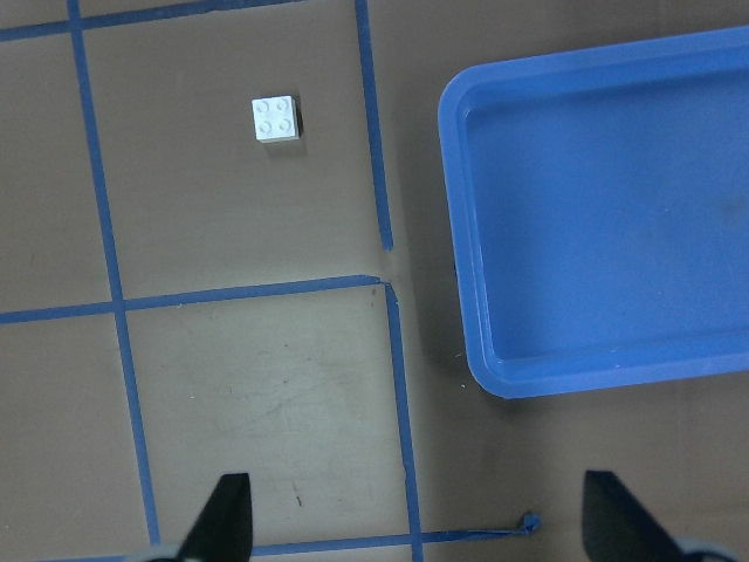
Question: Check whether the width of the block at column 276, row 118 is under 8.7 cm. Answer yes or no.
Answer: Yes

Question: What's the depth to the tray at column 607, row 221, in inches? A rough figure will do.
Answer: It's about 18 in away.

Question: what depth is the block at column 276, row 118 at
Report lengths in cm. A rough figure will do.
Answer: I'd say 44 cm.

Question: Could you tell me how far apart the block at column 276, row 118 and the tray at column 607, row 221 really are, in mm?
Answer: Best guess: 288 mm.

